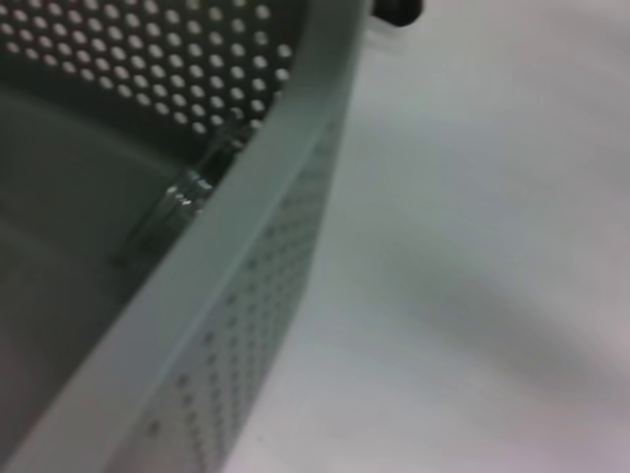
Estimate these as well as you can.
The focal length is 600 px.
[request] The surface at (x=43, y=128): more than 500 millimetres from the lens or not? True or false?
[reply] False
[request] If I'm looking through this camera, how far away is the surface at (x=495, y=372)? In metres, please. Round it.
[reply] About 0.26 metres
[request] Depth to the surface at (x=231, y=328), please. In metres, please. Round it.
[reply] About 0.14 metres
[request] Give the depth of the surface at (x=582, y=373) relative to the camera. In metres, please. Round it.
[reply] About 0.26 metres
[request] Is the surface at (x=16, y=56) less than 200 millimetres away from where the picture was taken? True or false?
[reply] False
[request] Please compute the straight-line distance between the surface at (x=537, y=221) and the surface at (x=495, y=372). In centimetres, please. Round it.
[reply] About 9 centimetres
